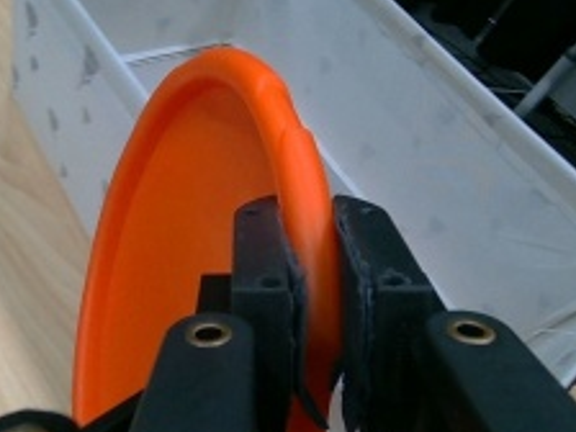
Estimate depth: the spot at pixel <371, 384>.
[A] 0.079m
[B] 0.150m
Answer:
A
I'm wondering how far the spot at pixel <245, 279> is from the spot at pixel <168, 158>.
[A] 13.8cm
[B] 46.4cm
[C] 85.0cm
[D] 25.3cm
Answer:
A
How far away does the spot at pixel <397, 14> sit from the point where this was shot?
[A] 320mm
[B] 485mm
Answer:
B
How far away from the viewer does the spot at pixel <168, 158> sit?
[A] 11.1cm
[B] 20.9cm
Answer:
B
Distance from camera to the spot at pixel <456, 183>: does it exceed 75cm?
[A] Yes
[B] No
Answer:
B
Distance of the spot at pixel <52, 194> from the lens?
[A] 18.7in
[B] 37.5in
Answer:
A
